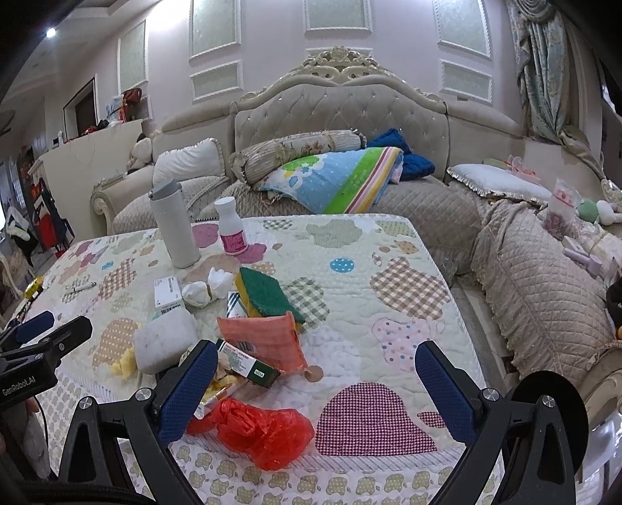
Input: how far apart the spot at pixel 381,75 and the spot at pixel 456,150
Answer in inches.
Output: That's roughly 28.6 inches.
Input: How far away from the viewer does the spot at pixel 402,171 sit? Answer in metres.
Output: Looks like 1.079 metres.
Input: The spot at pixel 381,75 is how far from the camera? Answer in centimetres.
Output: Somewhere near 112.8 centimetres.
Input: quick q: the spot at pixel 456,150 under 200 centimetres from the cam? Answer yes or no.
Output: yes
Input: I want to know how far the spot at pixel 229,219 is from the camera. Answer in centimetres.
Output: I'd say 41.6 centimetres.
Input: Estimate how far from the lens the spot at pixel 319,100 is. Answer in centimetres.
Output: Roughly 120.0 centimetres.
